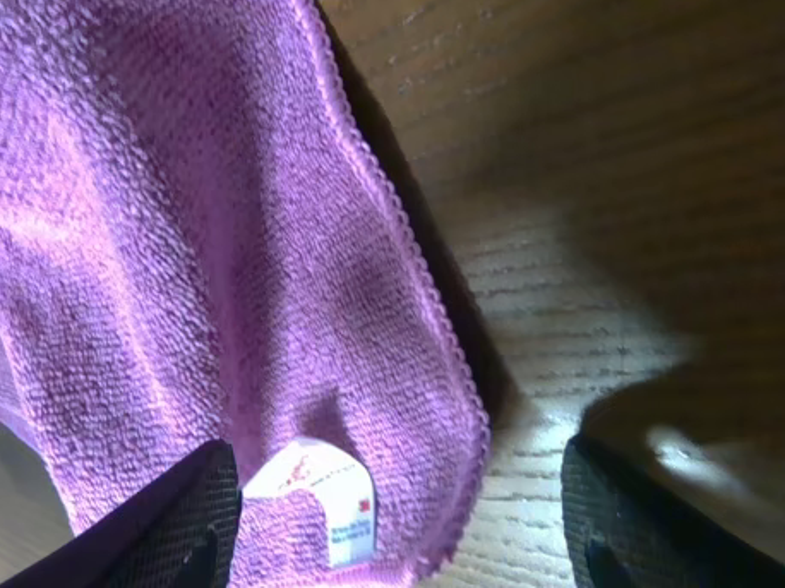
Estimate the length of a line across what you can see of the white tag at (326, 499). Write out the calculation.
Actual size ≈ 3.0 cm
Endpoints: (273, 456), (374, 539)
Apparent size = sqrt((374 - 273)^2 + (539 - 456)^2) = 131 px
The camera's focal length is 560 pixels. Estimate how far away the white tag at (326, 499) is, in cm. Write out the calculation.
Depth = focal length * actual size / apparent size = 560 * 3.0 / 131 = 12.8 cm
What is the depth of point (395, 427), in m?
0.112
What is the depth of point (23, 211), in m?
0.118
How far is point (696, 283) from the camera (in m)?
0.076
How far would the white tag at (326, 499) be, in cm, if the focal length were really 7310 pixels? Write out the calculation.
Depth = focal length * actual size / apparent size = 7310 * 3.0 / 131 = 167.4 cm
